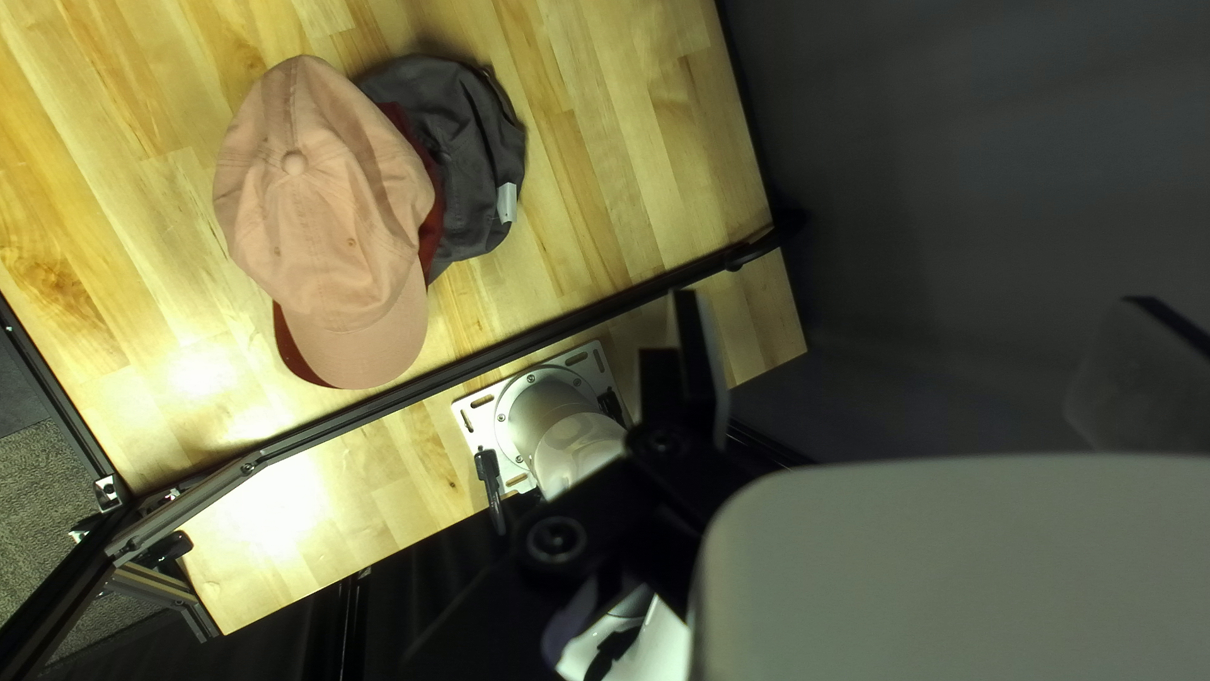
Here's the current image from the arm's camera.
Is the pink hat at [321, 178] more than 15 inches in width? No.
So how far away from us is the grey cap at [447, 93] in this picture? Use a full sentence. Measured from the camera, the grey cap at [447, 93] is 24.1 inches away.
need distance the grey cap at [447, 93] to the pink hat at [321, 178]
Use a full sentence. The 3D distance between the grey cap at [447, 93] and the pink hat at [321, 178] comes to 6.2 inches.
